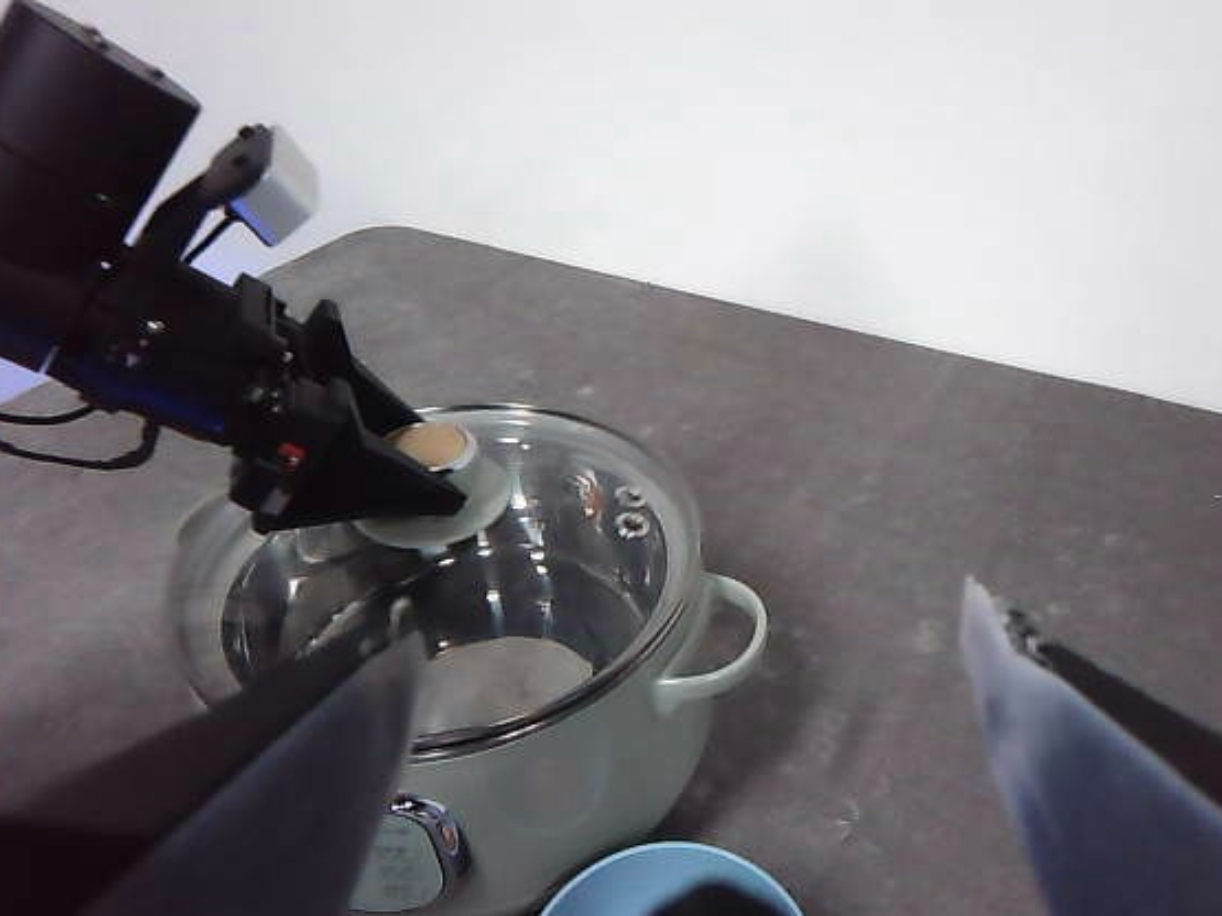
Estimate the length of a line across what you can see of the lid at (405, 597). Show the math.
Physical span ≈ 22.7 cm
Edge pixels: (193, 684), (683, 485)
Apparent span = √((683 − 193)² + (684 − 485)²) = 529 px
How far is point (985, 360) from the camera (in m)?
0.847
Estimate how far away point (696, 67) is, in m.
0.835
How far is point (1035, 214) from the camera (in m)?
0.761
